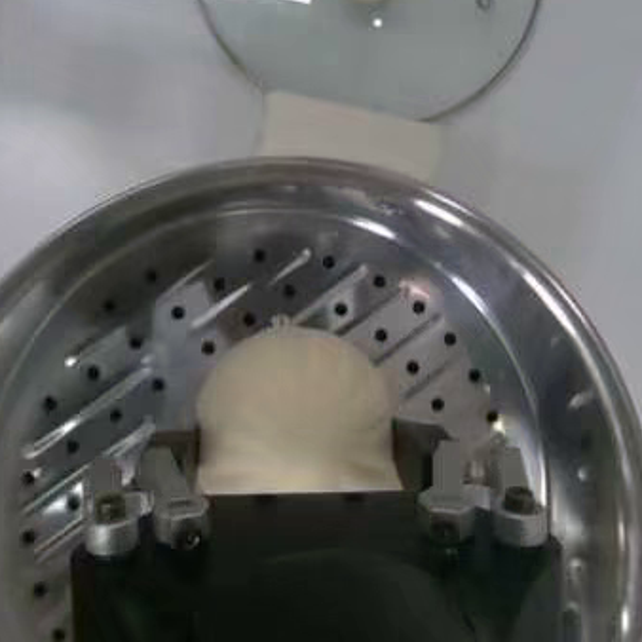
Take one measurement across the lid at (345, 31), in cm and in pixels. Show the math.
Actual span ~ 24.9 cm
Opposite edges: (213, 31), (528, 31)
Apparent span = 528 - 213 = 315 px
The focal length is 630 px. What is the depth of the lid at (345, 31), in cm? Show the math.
Depth = focal length * actual span / apparent span = 630 * 24.9 / 315 = 49.8 cm
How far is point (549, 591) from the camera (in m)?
0.138
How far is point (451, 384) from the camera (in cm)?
31.7
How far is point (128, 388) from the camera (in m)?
0.306
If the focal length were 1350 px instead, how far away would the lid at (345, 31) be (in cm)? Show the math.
Depth = focal length * actual span / apparent span = 1350 * 24.9 / 315 = 106.7 cm
